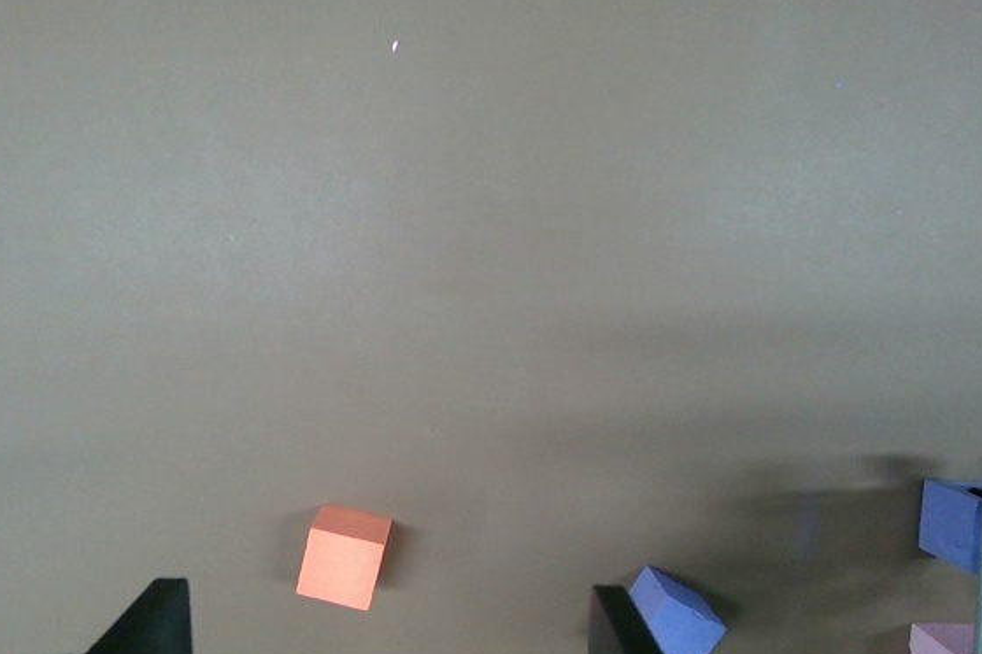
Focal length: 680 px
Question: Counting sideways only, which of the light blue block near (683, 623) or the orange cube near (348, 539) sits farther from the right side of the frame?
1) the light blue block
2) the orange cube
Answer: 2)

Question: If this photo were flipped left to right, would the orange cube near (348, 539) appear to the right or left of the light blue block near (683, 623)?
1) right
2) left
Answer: 1)

